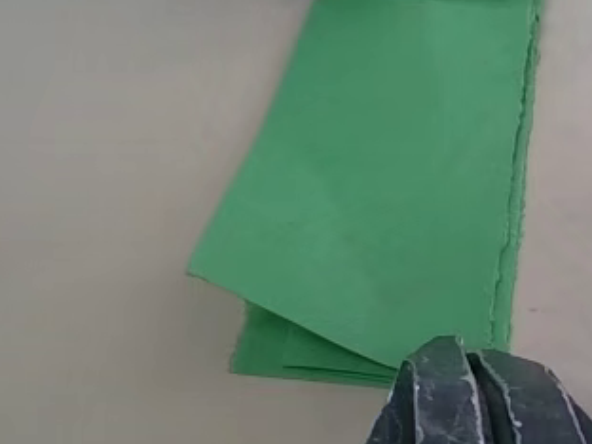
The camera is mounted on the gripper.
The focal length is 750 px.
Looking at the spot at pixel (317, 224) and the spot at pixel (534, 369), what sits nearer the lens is the spot at pixel (534, 369).
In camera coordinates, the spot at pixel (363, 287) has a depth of 110 millimetres.
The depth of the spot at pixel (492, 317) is 102 millimetres.
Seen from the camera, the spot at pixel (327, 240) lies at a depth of 116 millimetres.
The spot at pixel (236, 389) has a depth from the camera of 107 millimetres.
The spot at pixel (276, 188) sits 123 millimetres from the camera.
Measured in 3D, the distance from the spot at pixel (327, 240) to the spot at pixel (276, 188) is 13 millimetres.
